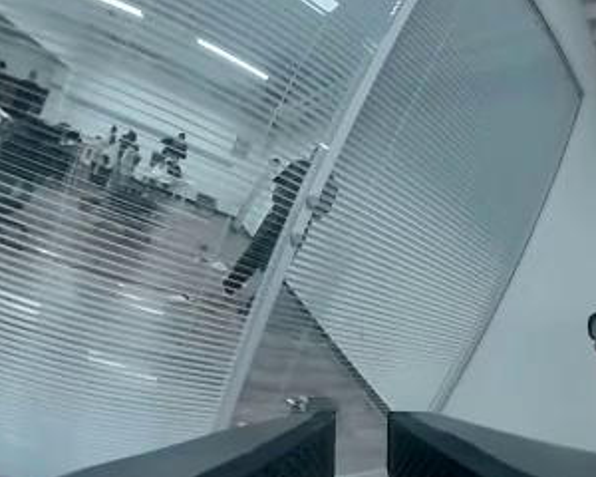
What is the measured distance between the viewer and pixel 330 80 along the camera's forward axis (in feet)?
2.660

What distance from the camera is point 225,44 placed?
708mm

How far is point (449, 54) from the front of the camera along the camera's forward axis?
89.6 cm

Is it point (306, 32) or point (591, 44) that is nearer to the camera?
point (306, 32)

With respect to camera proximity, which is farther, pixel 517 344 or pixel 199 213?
pixel 517 344

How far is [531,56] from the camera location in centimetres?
101.0

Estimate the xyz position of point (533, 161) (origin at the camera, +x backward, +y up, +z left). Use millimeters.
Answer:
(-1162, 407, -1119)

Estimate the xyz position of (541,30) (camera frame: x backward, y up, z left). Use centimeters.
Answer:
(-99.1, 104.8, -108.6)

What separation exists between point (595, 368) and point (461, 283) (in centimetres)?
82.1

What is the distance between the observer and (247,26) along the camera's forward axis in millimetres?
709

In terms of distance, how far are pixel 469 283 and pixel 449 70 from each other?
905 mm

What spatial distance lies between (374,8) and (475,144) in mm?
623

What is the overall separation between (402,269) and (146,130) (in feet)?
2.979

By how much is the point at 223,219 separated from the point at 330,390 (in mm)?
743

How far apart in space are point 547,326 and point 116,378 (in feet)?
5.984

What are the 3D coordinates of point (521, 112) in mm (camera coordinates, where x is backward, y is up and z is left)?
(-1067, 603, -967)

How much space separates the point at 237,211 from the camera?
824 millimetres

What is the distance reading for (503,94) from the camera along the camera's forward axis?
101.1 centimetres

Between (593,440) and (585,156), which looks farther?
(585,156)

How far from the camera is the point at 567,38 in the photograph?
3.420 feet

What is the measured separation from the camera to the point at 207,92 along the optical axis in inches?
28.65
